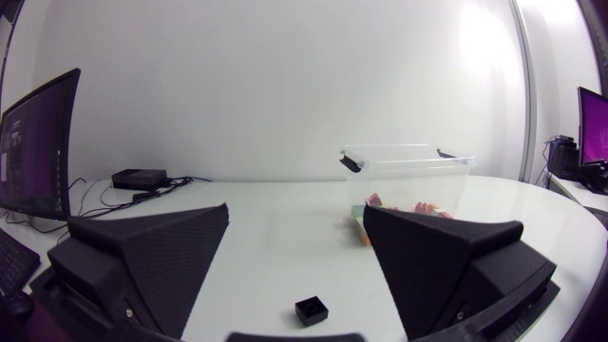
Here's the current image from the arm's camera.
* **the small black square plastic brick at (x=311, y=311) distance from lens (cm):** 21.5
* **depth to the white desk at (x=266, y=249) (cm):** 38.4
* **point (x=132, y=129) z-depth (cm):** 77.5
* **point (x=132, y=53) z-depth (cm):** 70.4
* **point (x=332, y=10) depth estimate (cm):** 68.8
